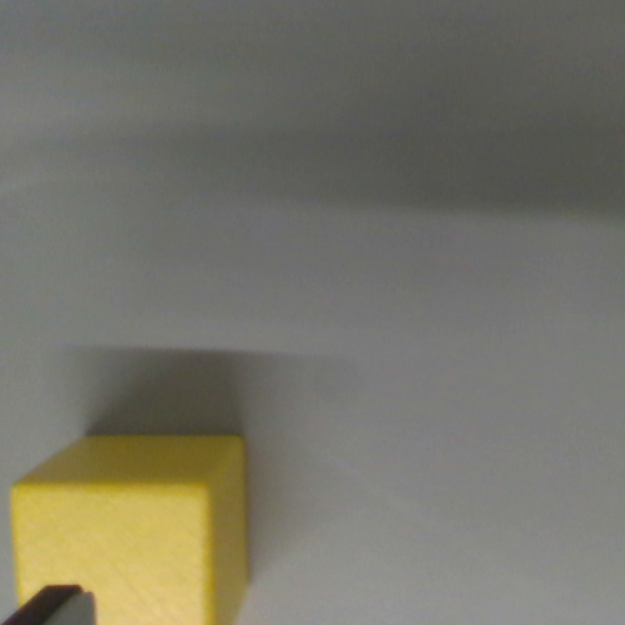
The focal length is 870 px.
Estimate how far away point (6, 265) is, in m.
0.233
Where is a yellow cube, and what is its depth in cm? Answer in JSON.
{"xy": [135, 518], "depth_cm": 19.2}
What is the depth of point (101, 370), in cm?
23.5
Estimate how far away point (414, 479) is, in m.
0.237
